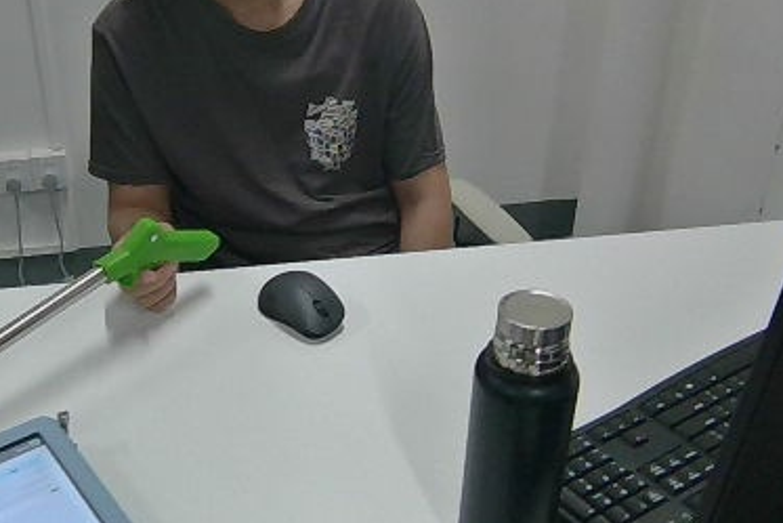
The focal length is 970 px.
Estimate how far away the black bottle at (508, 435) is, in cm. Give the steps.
Real size ≈ 6.6 cm
Opposite edges: (469, 431), (567, 443)
Size in the image = √((567 - 469)² + (443 - 431)²) = 99 px
Depth = focal length × real size / size in the image = 970 × 6.6 / 99 = 64.7 cm
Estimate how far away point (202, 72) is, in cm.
126.7
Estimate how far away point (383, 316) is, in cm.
103.2
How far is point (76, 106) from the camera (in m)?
2.297
